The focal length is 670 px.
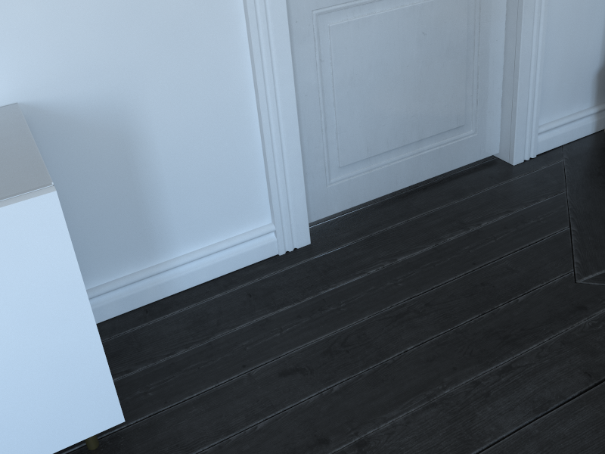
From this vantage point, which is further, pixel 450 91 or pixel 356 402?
pixel 450 91

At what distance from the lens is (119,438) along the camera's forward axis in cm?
168

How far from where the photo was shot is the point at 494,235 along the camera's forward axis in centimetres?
226

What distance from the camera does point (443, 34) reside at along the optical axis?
7.51 ft

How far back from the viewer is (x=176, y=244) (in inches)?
82.2

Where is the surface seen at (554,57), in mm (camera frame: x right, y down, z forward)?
(972, -651, 2530)

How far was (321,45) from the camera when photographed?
6.84ft

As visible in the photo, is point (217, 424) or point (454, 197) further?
point (454, 197)

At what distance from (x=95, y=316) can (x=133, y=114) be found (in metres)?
0.64

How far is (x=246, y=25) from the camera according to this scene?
73.4 inches

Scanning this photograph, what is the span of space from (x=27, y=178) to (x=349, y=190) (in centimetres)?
784

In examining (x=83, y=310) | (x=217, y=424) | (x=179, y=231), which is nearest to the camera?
(x=83, y=310)

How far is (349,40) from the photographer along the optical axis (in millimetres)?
2113

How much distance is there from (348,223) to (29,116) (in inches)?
45.3

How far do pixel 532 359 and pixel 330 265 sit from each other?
27.0 inches

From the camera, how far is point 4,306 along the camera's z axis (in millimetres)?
1297

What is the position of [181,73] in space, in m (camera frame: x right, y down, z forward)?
(-0.34, -0.43, 1.84)

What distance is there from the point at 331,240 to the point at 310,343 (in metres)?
0.50

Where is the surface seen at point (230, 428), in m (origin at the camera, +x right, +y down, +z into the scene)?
(-0.18, 0.49, 1.68)

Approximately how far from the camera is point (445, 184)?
2570mm

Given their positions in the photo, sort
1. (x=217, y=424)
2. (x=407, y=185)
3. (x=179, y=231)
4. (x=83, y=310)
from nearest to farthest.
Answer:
1. (x=83, y=310)
2. (x=217, y=424)
3. (x=179, y=231)
4. (x=407, y=185)

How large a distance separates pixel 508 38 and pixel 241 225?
1207 millimetres
